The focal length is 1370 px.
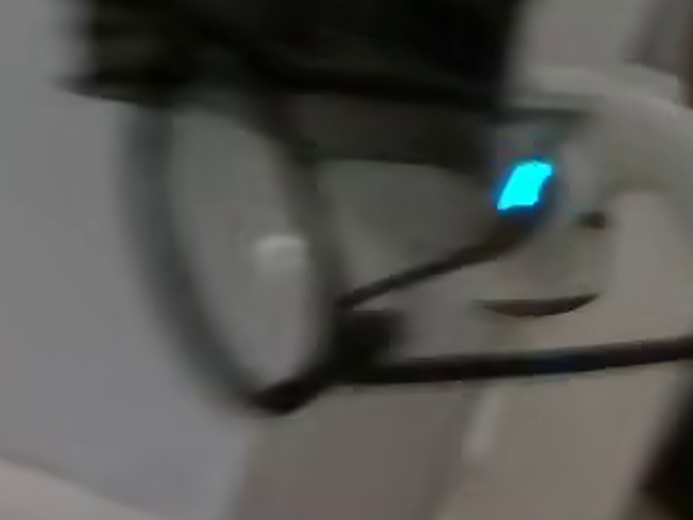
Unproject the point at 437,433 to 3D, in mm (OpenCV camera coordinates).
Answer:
(108, 206, 1658)

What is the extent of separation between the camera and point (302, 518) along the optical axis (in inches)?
65.72

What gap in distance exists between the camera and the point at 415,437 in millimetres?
1656

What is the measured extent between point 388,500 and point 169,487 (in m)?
0.990

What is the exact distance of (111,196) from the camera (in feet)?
2.219

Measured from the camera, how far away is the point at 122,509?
712 mm

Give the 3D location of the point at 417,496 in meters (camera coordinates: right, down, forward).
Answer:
(0.084, 0.283, 1.671)

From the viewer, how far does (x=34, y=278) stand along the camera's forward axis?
0.682m

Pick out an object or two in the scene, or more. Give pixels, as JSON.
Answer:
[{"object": "glasses", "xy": [253, 269]}]

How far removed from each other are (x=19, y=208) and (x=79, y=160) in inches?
1.52

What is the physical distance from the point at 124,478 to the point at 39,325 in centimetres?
8.9

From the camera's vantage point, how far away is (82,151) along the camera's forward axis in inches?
26.49

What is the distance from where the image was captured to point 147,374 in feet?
2.262

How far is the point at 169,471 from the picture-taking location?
0.701 meters
